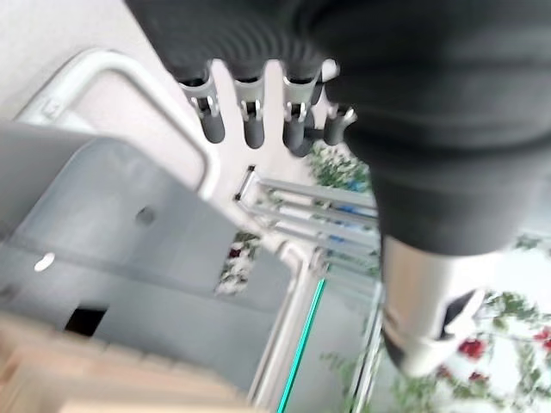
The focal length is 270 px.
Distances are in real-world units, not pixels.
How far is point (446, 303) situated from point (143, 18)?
112mm

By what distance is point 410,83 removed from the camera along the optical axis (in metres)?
0.05

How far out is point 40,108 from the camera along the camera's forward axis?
1.670ft

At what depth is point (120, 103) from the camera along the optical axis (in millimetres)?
659

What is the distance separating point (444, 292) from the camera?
74 mm

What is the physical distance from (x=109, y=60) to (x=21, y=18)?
0.15 m

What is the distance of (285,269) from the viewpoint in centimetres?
80.9

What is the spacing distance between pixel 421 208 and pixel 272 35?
55 millimetres

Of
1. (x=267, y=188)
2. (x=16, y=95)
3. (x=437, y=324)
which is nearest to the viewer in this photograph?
(x=437, y=324)

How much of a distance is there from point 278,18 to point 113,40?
2.499 feet

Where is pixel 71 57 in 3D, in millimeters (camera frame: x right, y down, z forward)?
(-430, -339, 551)

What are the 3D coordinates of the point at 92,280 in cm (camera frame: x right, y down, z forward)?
(-21.3, 6.6, 30.5)

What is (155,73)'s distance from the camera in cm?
71.3

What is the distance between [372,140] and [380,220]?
0.03m

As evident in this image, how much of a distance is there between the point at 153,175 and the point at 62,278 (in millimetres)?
147

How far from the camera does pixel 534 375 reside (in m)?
0.93

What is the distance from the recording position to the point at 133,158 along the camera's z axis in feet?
1.04

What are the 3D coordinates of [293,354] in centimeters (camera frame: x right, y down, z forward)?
(7.2, 82.4, 167.1)

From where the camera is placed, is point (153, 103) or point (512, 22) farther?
point (153, 103)

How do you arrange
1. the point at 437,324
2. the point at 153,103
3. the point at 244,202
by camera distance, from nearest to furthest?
the point at 437,324 → the point at 153,103 → the point at 244,202

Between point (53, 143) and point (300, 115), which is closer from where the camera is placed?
point (300, 115)

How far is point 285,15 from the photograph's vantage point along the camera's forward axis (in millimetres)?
60

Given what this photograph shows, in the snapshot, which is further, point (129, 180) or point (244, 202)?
point (244, 202)
